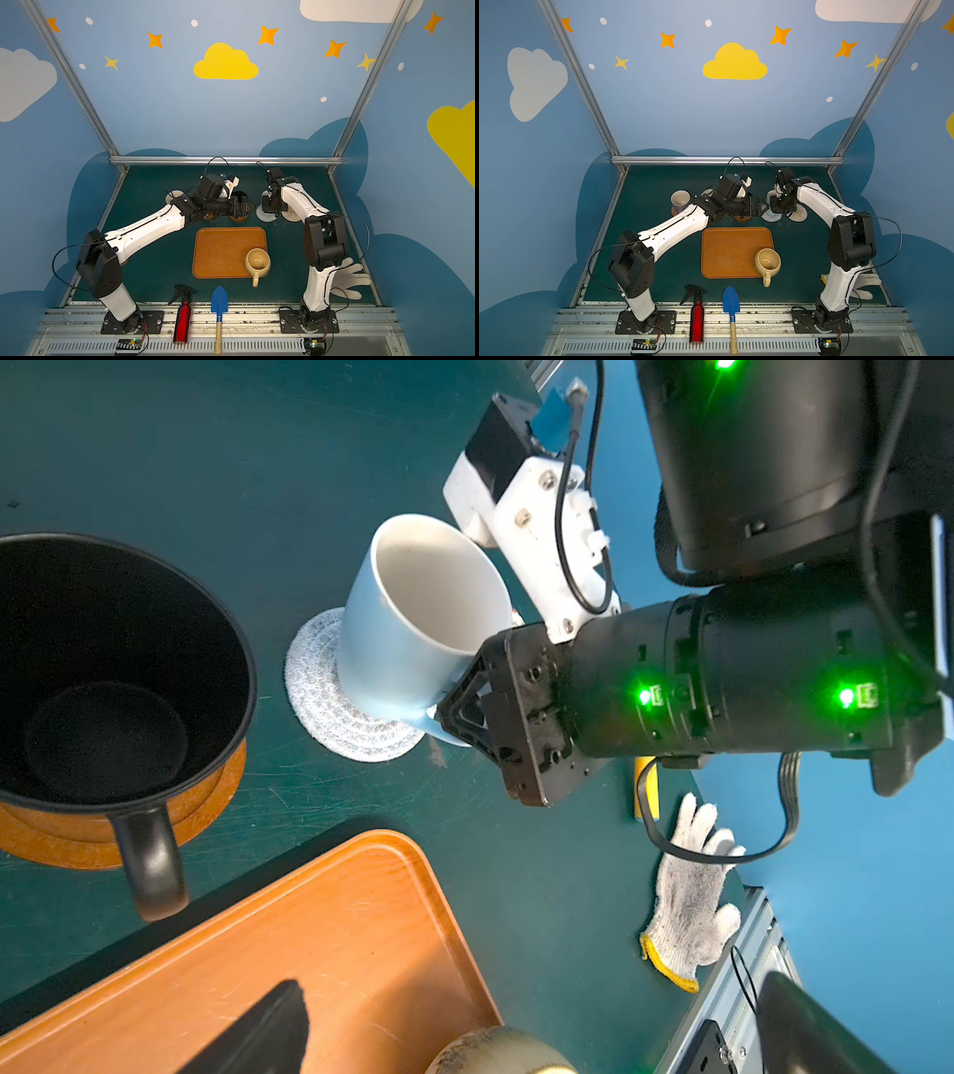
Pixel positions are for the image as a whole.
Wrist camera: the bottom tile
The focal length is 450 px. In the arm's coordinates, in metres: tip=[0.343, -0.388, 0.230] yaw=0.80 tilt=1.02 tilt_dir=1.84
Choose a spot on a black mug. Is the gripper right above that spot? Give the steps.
Black mug: pixel (73, 670)
Going straight down, the gripper lands at: (280, 946)
Error right in the picture ≈ -0.109 m
Error up in the picture ≈ 0.113 m
Picture right, in the arm's axes = (cos(yaw), sin(yaw)) = (cos(0.80), sin(0.80)) = (0.697, 0.717)
Picture up, in the arm's axes = (-sin(yaw), cos(yaw)) = (-0.717, 0.697)
Move = error right × picture right + error up × picture up = -0.109 × (0.697, 0.717) + 0.113 × (-0.717, 0.697) = (-0.157, 0.001) m
Target = tip + move = (0.343, -0.388) + (-0.157, 0.001) = (0.186, -0.387) m
Distance to move = √((-0.157)² + 0.001²) = 0.157 m
Lined up (within 0.02 m)? 0.157 ≥ 0.02, so no
